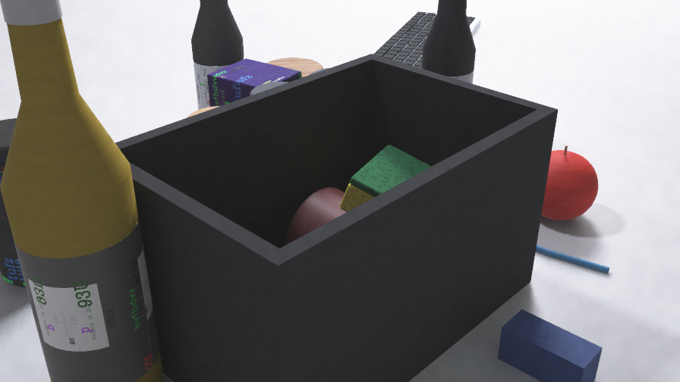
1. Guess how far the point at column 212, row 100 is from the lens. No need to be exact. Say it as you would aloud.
eighty centimetres
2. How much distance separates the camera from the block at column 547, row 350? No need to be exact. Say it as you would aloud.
fifty-three centimetres
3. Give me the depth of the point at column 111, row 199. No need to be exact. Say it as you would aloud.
forty-three centimetres
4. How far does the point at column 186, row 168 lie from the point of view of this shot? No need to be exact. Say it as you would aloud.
fifty-six centimetres
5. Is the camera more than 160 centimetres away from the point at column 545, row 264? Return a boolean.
false
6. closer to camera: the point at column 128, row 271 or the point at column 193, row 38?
the point at column 128, row 271
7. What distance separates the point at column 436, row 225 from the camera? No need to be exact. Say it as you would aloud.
fifty centimetres
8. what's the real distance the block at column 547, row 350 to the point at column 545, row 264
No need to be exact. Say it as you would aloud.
sixteen centimetres
